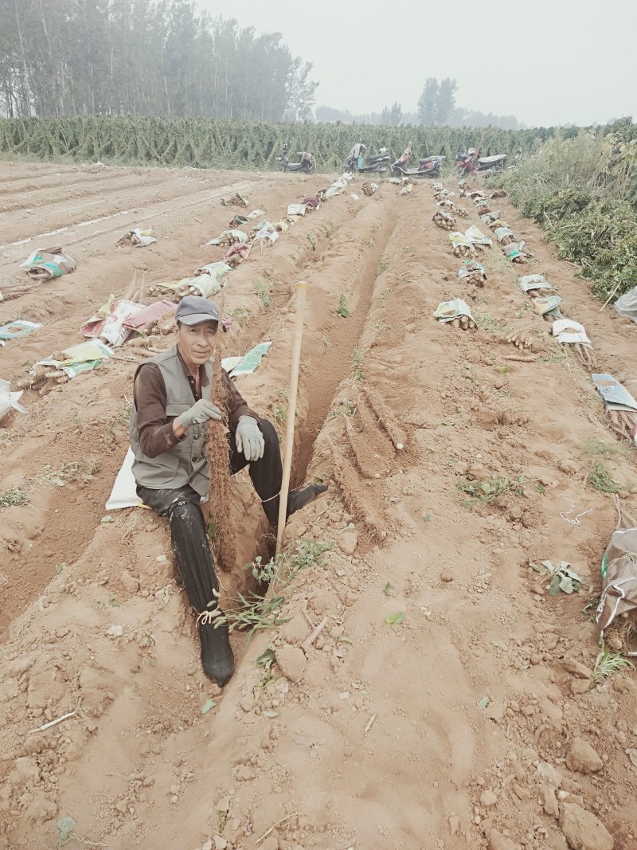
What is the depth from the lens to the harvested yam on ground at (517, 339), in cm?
510.5
